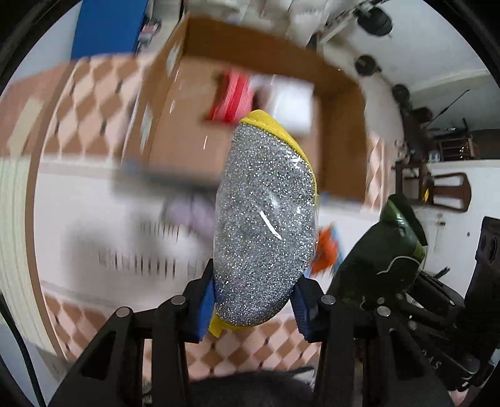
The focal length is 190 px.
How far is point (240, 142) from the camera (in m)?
0.09
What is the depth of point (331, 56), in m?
1.17
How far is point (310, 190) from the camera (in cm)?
8.8
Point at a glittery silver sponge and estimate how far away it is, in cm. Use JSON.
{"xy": [264, 239], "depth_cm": 8.8}
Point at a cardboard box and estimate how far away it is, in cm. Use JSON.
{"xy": [171, 139], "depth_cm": 20.4}
